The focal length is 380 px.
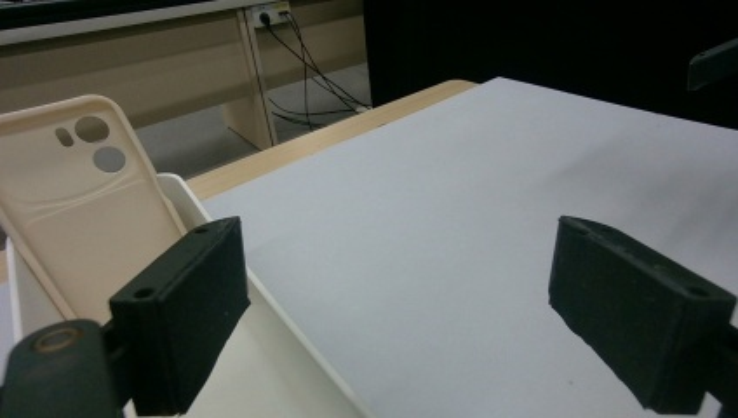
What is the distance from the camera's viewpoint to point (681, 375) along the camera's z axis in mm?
64

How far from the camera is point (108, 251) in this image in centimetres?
23.7

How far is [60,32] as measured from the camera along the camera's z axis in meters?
1.168

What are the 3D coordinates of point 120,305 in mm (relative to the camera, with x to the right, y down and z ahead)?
(-40, 16, 61)

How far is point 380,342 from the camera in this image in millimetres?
252

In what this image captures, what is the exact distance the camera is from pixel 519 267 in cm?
30.1

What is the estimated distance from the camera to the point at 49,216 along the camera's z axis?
0.222 m

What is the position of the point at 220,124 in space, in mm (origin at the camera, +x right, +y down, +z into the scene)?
(-865, -499, 2224)

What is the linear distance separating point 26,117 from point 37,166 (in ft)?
0.092

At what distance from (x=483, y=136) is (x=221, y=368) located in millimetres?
400

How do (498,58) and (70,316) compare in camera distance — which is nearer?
(70,316)

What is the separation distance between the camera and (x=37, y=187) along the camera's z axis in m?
0.220

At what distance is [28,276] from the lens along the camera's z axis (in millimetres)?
206

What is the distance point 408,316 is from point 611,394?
12.8cm

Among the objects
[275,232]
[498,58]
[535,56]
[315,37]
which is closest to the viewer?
[275,232]

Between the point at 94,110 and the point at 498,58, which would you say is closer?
the point at 94,110

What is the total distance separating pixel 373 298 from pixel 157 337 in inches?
9.02
